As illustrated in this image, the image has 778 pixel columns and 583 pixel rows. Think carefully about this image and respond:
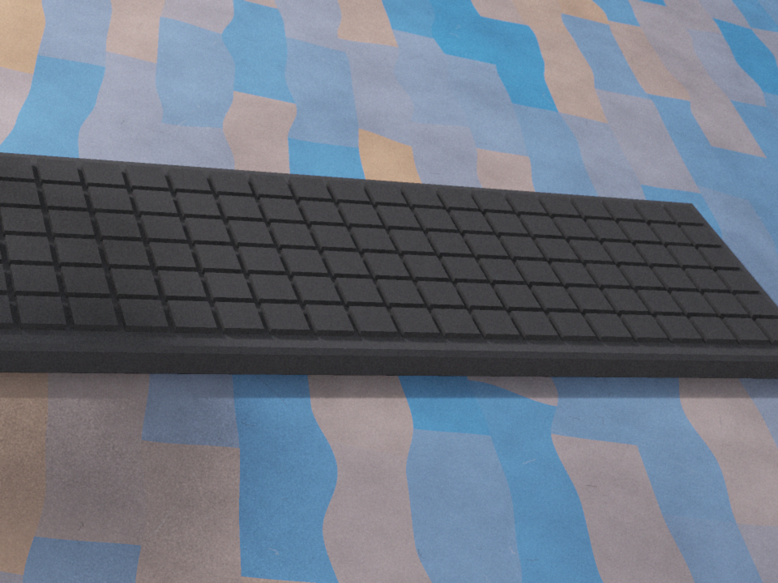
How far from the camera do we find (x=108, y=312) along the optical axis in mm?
505

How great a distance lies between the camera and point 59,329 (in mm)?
494

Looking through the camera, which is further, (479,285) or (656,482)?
(479,285)

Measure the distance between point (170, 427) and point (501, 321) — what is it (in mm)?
157

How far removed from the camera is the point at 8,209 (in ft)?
1.769

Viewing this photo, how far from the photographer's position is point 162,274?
534 millimetres

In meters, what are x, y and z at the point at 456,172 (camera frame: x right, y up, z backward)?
(0.035, 0.062, -0.709)

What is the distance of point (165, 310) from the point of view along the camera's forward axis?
20.51 inches

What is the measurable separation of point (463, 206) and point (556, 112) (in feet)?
0.601

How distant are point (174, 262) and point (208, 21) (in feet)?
0.875

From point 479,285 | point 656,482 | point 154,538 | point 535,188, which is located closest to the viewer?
point 154,538

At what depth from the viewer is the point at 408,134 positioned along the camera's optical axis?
728 mm

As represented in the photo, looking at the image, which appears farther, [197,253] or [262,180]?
[262,180]

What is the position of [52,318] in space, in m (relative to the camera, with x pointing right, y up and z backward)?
(-0.122, -0.010, -0.493)

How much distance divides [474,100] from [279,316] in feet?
0.965

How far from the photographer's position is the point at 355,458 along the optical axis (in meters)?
0.505

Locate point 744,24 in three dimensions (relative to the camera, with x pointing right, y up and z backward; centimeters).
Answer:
(27.0, 20.3, -103.0)

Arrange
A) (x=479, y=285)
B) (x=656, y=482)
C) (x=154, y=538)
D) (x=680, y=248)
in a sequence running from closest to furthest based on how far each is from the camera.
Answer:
1. (x=154, y=538)
2. (x=656, y=482)
3. (x=479, y=285)
4. (x=680, y=248)

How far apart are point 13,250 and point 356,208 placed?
0.537 ft

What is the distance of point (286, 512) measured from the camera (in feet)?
1.550

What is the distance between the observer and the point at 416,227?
0.619 metres

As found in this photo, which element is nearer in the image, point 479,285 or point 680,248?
point 479,285

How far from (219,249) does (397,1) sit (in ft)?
1.192
